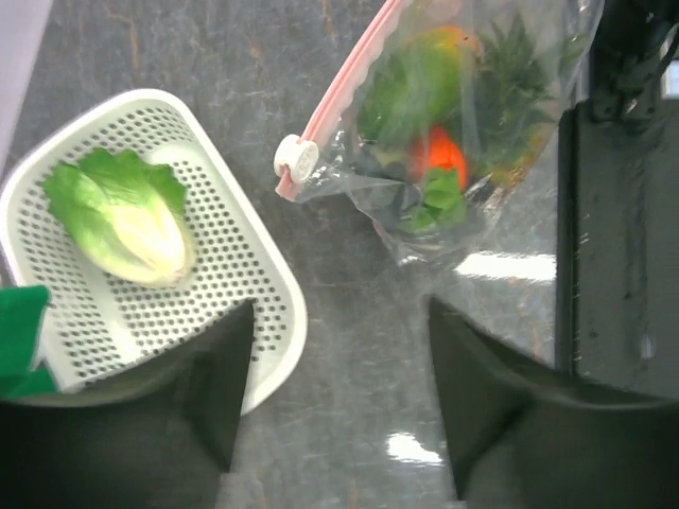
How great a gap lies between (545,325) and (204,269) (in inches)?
14.56

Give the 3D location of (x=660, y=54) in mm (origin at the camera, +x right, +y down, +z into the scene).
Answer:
(334, -214, 437)

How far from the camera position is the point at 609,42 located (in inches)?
17.09

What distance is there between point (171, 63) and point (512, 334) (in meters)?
0.54

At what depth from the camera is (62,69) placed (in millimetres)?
579

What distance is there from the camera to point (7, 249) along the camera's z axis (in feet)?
1.39

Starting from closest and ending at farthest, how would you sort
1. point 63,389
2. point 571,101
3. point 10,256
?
point 63,389 < point 10,256 < point 571,101

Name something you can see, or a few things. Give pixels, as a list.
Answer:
- small white slider (297, 159)

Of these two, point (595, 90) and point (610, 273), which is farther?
point (595, 90)

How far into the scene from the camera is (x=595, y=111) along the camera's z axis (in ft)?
1.44

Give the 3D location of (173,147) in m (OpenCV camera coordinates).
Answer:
(-0.211, -0.133, 0.508)

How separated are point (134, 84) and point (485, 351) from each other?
612mm

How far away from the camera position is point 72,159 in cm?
46.5

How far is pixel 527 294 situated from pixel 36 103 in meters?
0.68

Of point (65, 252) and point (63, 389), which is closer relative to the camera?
point (63, 389)

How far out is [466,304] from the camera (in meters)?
0.42

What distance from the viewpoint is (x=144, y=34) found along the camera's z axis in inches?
22.40

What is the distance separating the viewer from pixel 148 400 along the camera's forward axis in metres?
0.07
